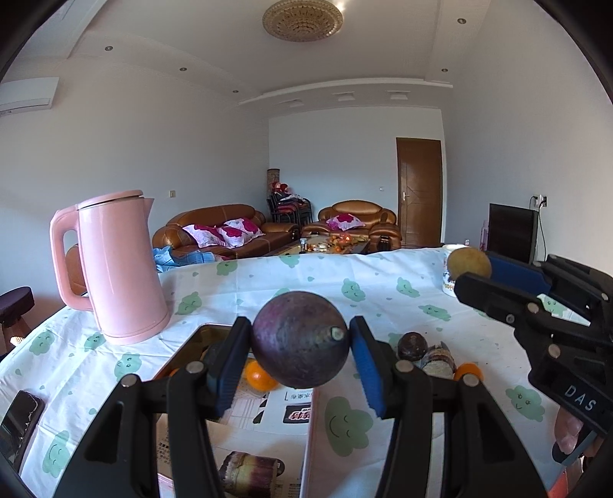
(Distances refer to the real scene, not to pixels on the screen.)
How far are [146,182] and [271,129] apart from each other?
318.9 cm

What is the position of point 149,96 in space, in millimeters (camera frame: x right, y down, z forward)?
(-1841, -2018, 1867)

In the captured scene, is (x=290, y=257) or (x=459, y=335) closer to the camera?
(x=459, y=335)

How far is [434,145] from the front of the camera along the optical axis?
3450mm

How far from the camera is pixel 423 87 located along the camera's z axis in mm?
2581

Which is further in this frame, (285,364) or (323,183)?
(323,183)

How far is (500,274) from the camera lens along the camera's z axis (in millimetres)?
106

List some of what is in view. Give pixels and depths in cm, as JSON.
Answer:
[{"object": "tray", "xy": [184, 356], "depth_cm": 22.1}, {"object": "purple passion fruit", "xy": [300, 339], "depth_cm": 9.5}]

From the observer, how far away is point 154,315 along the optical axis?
12.51 inches

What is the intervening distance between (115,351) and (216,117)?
3.852 m

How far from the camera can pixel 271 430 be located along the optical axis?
169 mm

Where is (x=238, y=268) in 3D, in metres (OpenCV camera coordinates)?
(-0.126, 0.013, 0.468)

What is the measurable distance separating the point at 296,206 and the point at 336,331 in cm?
415.4

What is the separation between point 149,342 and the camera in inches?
11.41

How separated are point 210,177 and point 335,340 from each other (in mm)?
3602

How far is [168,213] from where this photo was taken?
2545 millimetres

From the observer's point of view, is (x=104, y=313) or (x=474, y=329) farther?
(x=474, y=329)

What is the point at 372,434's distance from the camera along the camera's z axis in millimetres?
158
